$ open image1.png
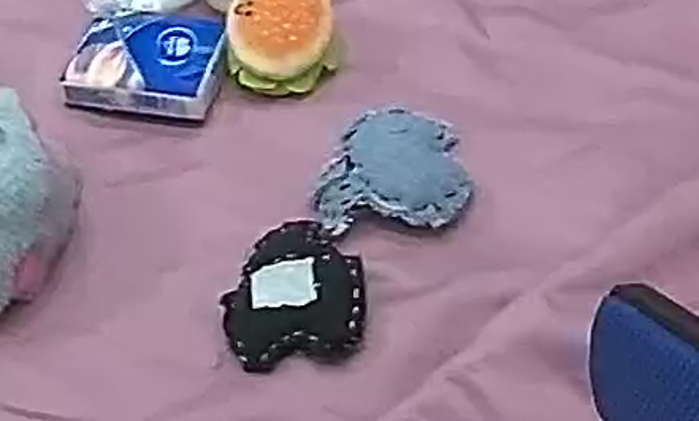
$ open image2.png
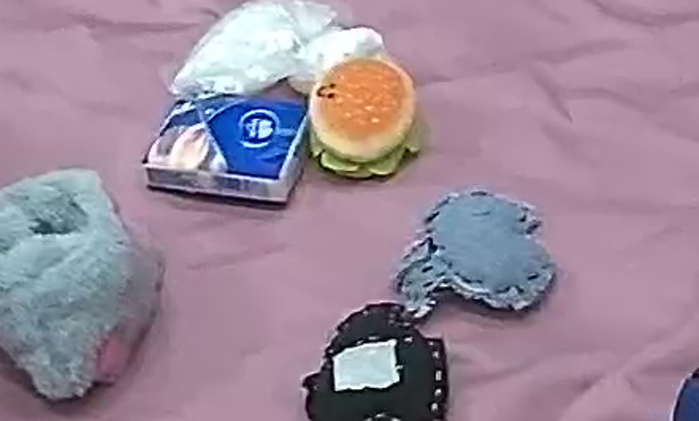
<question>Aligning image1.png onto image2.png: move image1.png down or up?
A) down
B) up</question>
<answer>A</answer>
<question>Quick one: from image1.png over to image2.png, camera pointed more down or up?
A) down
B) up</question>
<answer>B</answer>
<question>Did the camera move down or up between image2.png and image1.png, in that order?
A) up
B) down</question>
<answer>B</answer>
